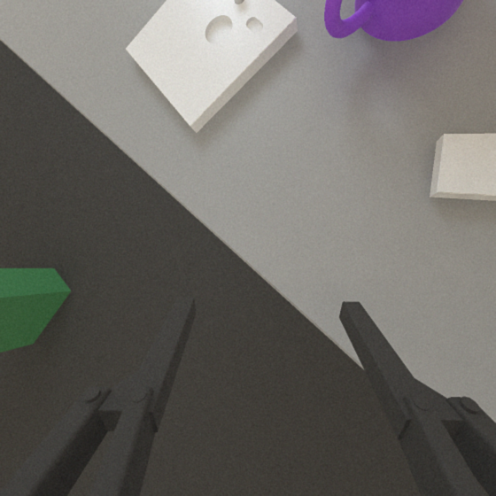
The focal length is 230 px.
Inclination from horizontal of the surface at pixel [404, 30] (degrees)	86
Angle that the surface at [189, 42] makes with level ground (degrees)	0
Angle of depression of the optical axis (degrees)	73
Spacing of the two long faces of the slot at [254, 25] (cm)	1
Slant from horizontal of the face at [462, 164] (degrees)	0
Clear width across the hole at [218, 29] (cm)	3
